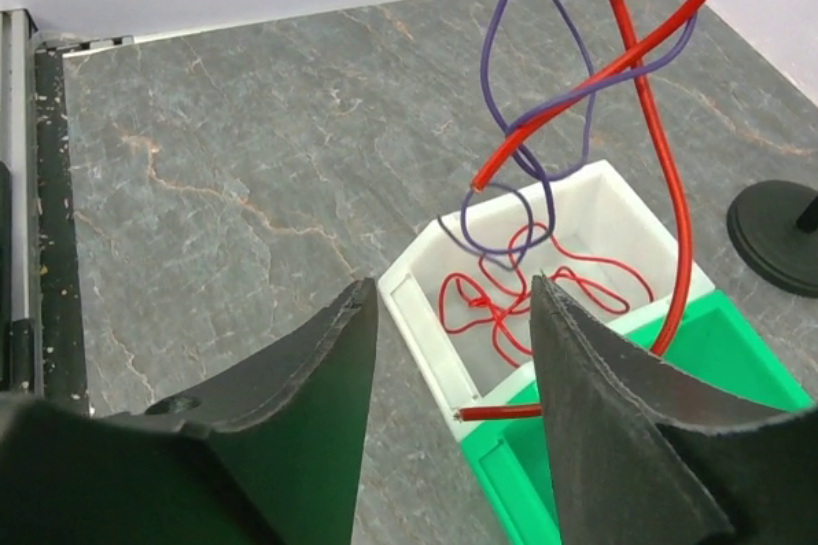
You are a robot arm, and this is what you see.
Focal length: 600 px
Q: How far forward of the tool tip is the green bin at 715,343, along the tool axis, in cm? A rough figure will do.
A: 10 centimetres
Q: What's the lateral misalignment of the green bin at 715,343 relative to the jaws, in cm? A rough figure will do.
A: 17 centimetres right
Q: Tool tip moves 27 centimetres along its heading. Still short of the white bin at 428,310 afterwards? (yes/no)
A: No
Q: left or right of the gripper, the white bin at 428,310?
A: Left
